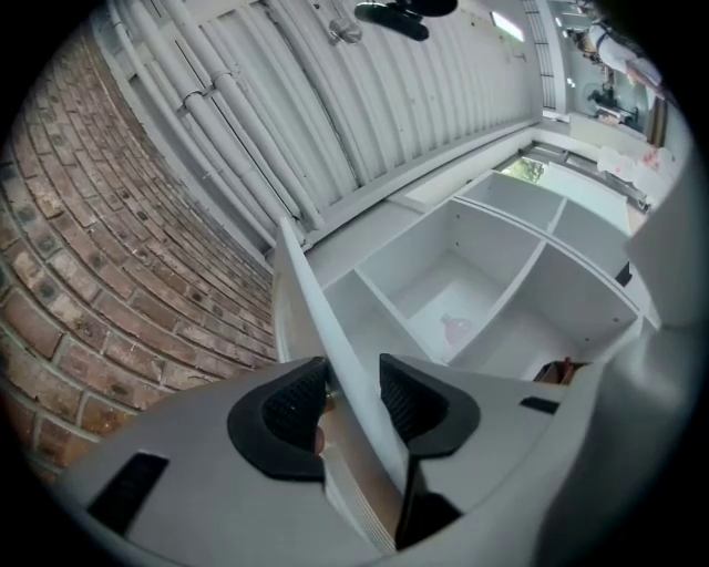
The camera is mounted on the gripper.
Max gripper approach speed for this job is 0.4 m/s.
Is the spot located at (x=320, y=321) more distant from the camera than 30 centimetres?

No

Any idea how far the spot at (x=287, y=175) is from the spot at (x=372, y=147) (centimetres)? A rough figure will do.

About 88 centimetres

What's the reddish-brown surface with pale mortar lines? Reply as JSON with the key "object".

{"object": "brick wall"}

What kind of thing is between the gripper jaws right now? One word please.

Panel

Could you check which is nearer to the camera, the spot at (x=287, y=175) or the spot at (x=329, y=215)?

The spot at (x=287, y=175)

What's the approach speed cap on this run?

The approach speed is capped at 0.4 m/s.

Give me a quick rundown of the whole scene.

A wide-angle wrist view shows a gripper with black pads closed around the edge of a thin pale panel. Behind it is a white unit split into open compartments, mostly empty, with a brick wall to the left. White pipes and ribbed white panelling run along the top, and a cluttered area shows at the upper right.

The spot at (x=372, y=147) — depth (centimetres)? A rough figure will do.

About 117 centimetres

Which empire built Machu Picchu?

The Inca Empire

